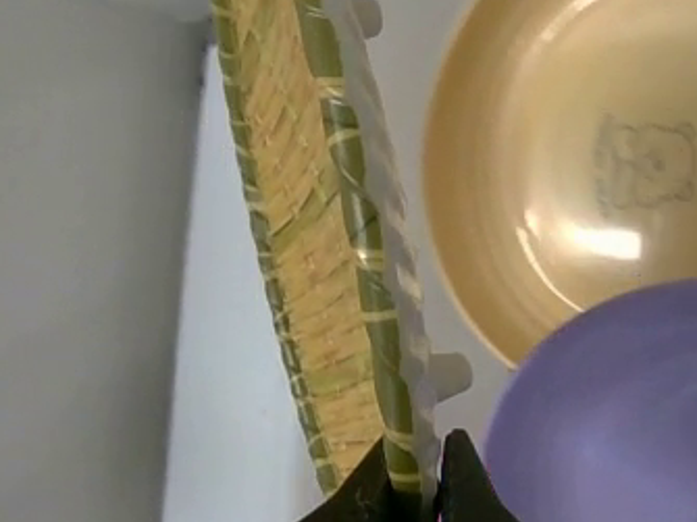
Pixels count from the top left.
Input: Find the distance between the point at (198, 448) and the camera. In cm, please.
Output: 69.8cm
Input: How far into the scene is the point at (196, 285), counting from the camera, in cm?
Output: 72.2cm
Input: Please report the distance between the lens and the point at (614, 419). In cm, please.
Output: 28.9cm
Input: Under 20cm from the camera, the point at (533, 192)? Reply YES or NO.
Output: NO
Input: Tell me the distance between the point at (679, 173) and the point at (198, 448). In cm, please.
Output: 50.4cm
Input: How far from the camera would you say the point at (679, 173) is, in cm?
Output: 30.6cm
